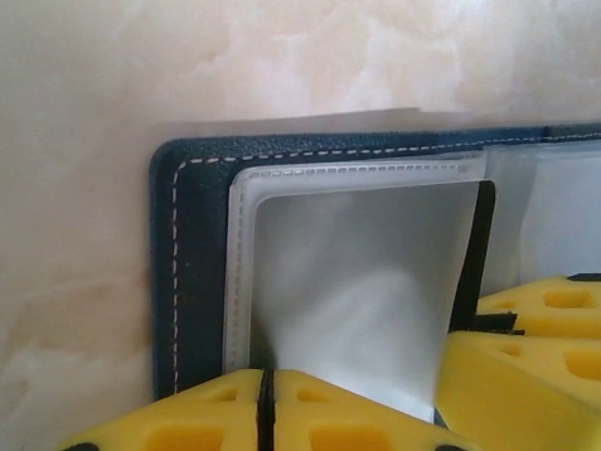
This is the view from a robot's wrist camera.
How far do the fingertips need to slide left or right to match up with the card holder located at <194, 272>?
left by 0.5 inches
